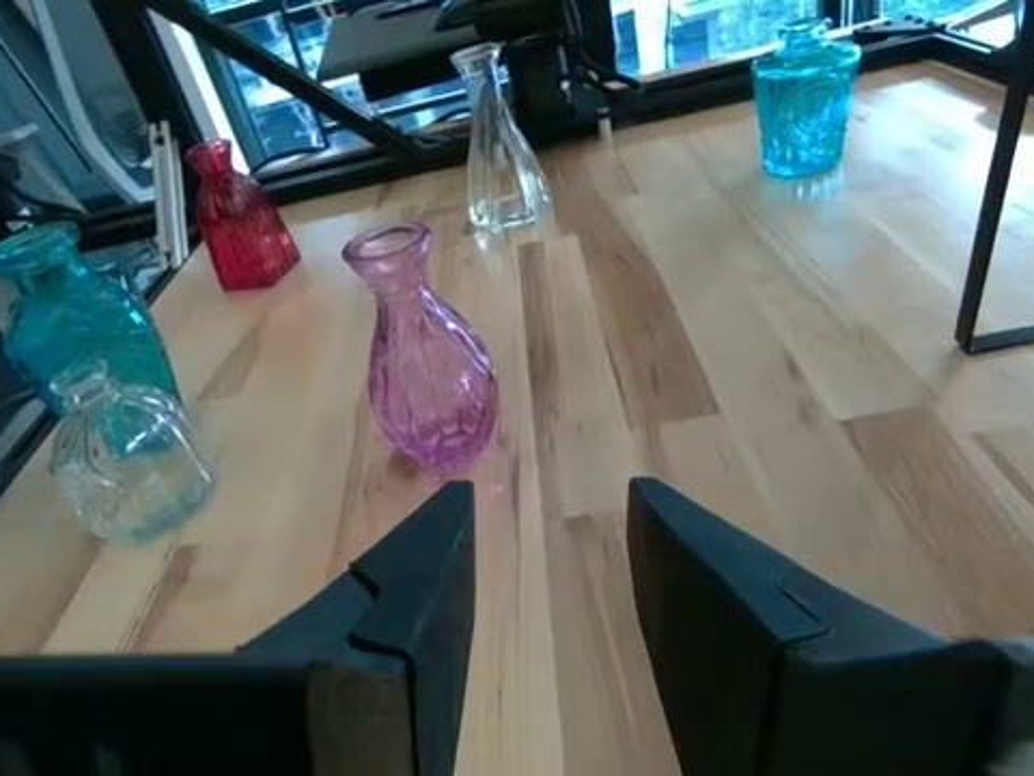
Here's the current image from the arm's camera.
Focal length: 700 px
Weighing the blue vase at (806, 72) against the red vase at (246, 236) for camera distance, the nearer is the blue vase.
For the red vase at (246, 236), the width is 5.9 cm.
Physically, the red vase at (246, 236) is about 11.8 cm in length.
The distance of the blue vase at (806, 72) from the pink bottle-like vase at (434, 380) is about 35.9 cm.
